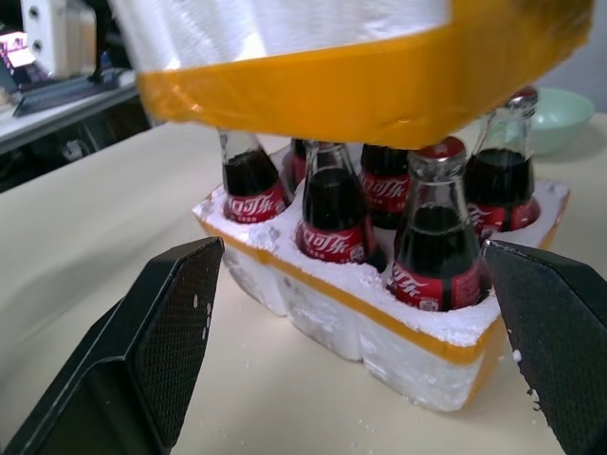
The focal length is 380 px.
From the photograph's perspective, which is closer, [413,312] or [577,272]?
[577,272]

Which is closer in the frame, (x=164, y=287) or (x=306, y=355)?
(x=164, y=287)

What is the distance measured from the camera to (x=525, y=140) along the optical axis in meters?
0.232

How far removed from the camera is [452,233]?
191 millimetres

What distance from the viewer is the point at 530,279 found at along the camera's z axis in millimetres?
81

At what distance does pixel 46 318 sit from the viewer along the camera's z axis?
1.333 ft

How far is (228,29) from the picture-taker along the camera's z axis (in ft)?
0.464

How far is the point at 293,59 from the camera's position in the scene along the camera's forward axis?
123 millimetres

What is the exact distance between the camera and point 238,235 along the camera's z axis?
28.4 cm

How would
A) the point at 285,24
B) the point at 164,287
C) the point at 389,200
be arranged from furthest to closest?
the point at 389,200
the point at 285,24
the point at 164,287

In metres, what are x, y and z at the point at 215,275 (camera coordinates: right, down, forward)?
(-0.021, 0.012, 0.095)

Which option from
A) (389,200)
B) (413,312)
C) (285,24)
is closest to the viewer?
(285,24)

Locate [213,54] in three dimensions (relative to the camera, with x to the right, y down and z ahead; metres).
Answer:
(-0.035, -0.071, 0.153)

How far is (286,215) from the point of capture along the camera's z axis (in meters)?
0.295

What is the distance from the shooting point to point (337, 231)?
239 mm

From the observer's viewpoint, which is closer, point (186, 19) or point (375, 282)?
point (186, 19)

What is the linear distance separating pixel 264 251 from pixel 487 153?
0.526 ft

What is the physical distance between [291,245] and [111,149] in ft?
2.144

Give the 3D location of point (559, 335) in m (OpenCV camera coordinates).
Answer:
(0.049, 0.021, 0.070)

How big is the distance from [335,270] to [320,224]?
0.102 feet

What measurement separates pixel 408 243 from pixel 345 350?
4.56 inches

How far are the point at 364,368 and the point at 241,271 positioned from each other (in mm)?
127
